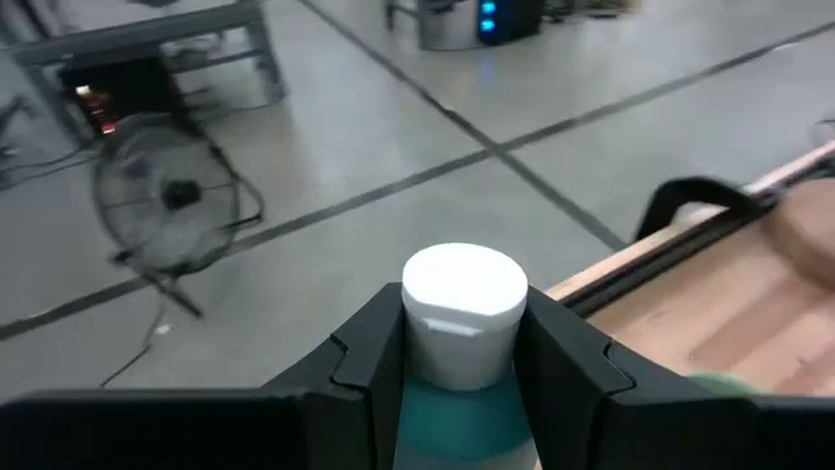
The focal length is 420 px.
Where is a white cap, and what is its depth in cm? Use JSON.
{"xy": [465, 281], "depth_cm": 9.4}
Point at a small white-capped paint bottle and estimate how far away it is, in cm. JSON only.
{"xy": [465, 431], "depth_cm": 9.3}
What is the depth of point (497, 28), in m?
3.066
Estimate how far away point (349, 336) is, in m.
0.076
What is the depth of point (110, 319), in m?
1.512
